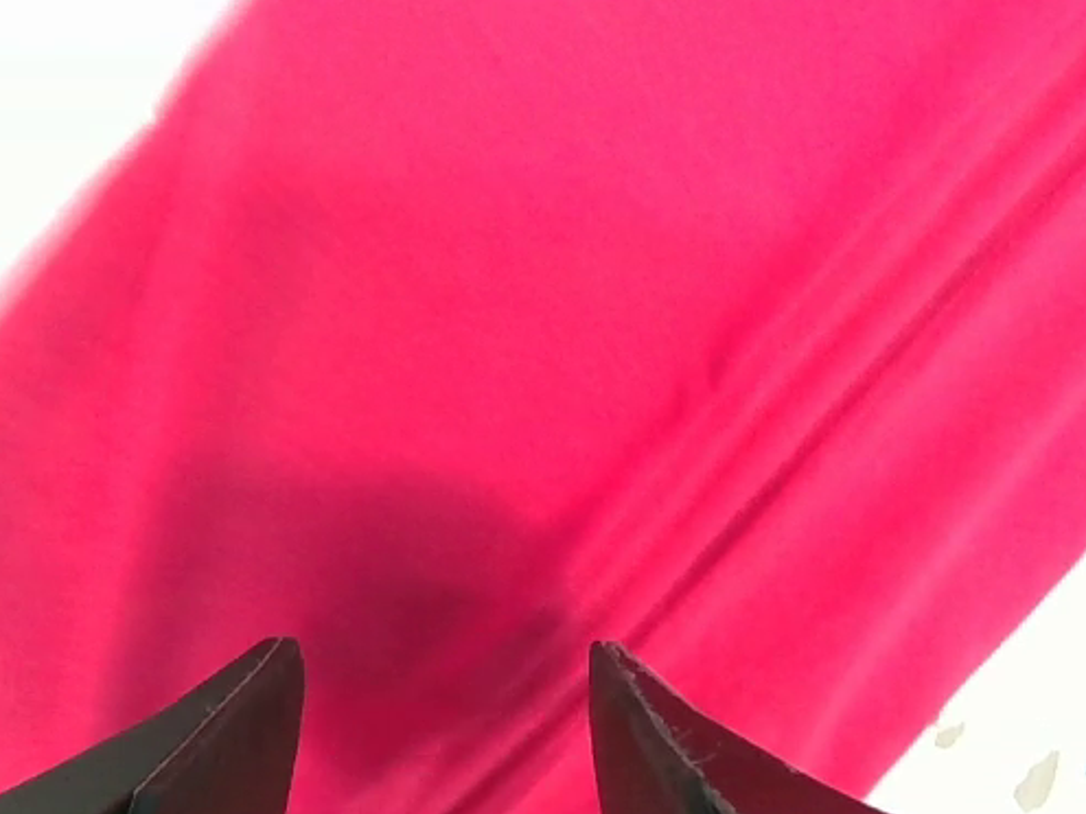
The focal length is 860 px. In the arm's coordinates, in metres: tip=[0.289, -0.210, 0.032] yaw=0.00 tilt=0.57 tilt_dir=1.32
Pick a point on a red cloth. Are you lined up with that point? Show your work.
Red cloth: pixel (721, 329)
Where the gripper would land: (429, 610)
Error right in the image ≈ 0.057 m
Error up in the image ≈ 0.054 m
Image right, in the arm's axes = (cos(yaw), sin(yaw)) = (cos(0.00), sin(0.00)) = (1.000, 0.000)
Image up, in the arm's axes = (-sin(yaw), cos(yaw)) = (0.000, 1.000)
Move = error right · image right + error up · image up = 0.057 · (1.000, 0.000) + 0.054 · (0.000, 1.000) = (0.057, 0.054) m
Target = tip + move = (0.289, -0.210) + (0.057, 0.054) = (0.346, -0.156) m
Length of the move = √(0.057² + 0.054²) = 0.079 m
Lined up (within 0.02 m)? 0.079 ≥ 0.02, so no
